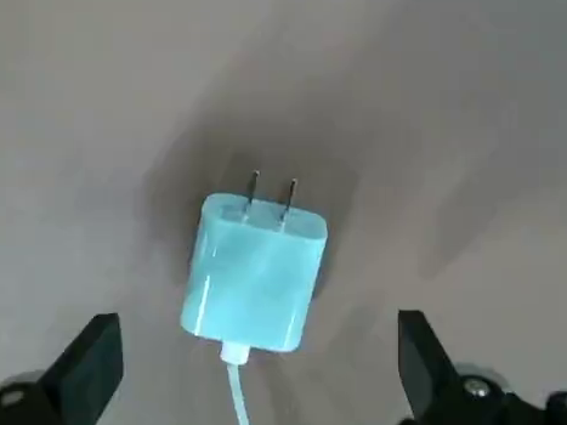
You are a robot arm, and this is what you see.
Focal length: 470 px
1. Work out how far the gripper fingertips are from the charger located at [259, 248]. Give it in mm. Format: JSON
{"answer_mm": 25}
